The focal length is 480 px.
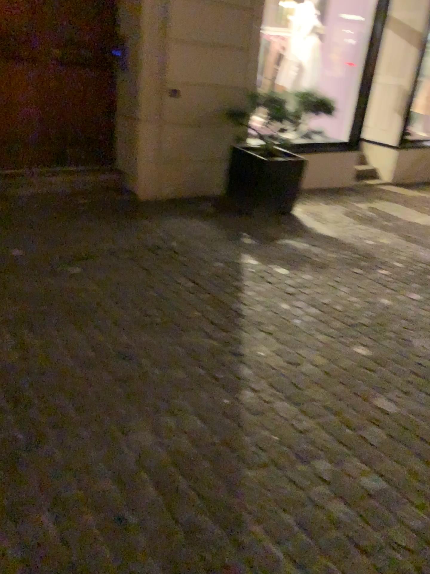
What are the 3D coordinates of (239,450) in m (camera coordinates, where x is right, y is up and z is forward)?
(0.10, -0.63, 1.78)

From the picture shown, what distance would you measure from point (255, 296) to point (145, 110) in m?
2.53

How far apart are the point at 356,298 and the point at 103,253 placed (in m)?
1.89

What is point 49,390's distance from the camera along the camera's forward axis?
205 centimetres

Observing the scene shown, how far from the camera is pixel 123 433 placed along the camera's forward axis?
1833mm

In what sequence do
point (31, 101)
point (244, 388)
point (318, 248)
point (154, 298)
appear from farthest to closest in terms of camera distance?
point (31, 101) > point (318, 248) > point (154, 298) > point (244, 388)

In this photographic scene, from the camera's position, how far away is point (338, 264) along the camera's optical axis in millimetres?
3963

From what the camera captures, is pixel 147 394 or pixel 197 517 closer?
pixel 197 517

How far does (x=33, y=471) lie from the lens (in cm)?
163

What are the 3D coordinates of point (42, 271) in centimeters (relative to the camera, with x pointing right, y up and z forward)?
(-117, 6, 325)

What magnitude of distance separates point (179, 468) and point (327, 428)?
647 millimetres

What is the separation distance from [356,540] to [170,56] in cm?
445

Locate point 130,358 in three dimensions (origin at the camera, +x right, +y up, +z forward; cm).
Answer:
(-41, -38, 232)

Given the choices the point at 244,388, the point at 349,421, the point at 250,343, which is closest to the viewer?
the point at 349,421

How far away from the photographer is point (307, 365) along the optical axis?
2.40 m

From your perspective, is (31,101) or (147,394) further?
(31,101)

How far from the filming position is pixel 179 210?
4.99 m

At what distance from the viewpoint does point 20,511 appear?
149cm

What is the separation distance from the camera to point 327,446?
1851 millimetres

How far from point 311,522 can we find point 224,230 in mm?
3269

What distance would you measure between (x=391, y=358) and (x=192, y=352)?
1.06 meters

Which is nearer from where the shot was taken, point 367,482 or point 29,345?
point 367,482

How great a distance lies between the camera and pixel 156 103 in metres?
4.76
